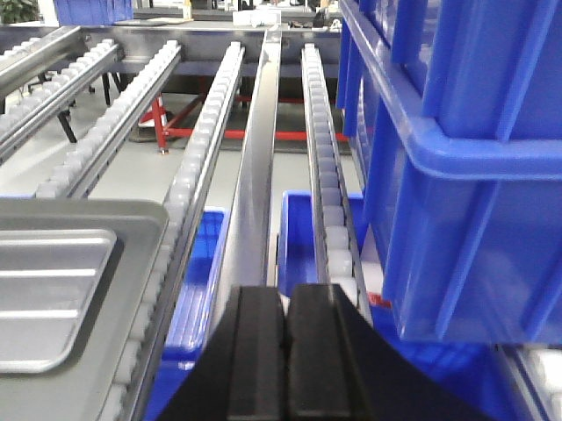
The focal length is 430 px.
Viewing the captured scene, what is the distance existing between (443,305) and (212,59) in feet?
2.937

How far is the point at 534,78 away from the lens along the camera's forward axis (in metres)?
0.210

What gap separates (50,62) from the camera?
92.2cm

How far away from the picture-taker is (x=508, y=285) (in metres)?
0.280

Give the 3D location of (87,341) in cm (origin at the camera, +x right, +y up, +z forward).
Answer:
(-13.8, -10.4, 31.1)

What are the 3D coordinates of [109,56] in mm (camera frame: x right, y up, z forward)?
(-388, 317, 988)

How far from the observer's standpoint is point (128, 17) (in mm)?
1170

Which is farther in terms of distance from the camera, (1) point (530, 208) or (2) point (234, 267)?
(2) point (234, 267)

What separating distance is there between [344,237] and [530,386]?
0.196 meters

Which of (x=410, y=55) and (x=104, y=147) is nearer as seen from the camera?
(x=410, y=55)

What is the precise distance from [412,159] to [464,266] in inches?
3.37

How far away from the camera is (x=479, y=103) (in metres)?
0.220

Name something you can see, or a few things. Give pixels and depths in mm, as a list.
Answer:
- deep ribbed blue box [457, 167]: 214 mm
- silver tray [44, 298]: 349 mm

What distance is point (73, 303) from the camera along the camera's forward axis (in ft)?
1.115

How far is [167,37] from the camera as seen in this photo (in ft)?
3.382

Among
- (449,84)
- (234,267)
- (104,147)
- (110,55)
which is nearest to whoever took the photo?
(449,84)

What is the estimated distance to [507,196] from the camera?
0.241 m

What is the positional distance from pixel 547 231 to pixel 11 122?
704mm
